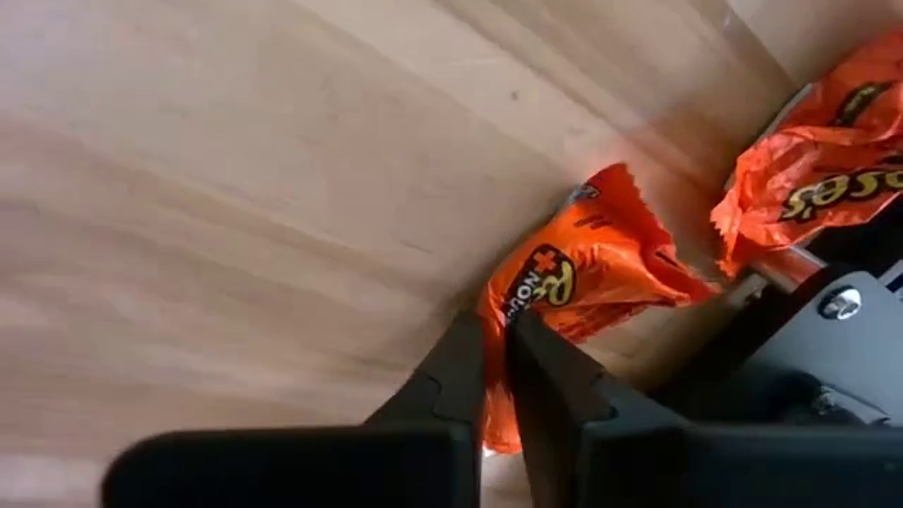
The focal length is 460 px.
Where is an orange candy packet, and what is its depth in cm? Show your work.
Location: (820, 171)
Edge pixels: (783, 119), (874, 213)
Apparent span = √((874 − 783)² + (213 − 119)²) = 131 px
Actual span ≈ 3.1 cm
Distance from the camera = focal length × actual span ÷ apparent span = 460 × 3.1 ÷ 131 = 10.9 cm
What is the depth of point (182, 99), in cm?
7.6
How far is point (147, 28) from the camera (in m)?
0.07
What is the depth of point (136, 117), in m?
0.07
